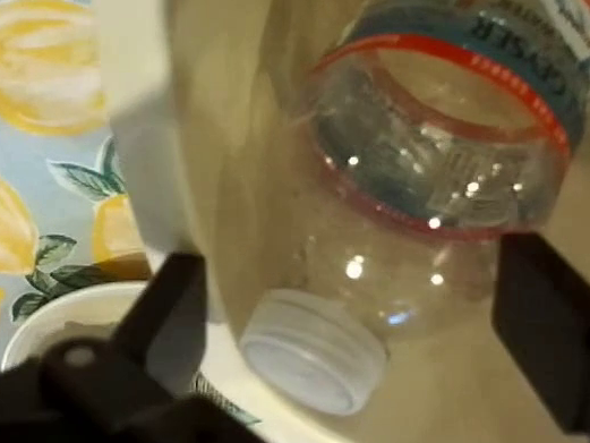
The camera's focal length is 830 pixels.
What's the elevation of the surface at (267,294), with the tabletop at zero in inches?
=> 7.9 inches
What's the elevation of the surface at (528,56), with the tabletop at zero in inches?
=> 6.2 inches
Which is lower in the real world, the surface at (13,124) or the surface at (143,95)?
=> The surface at (13,124)
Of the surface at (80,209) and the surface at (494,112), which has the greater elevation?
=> The surface at (494,112)
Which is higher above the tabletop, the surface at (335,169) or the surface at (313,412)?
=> The surface at (313,412)
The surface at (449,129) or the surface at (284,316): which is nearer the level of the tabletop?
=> The surface at (449,129)
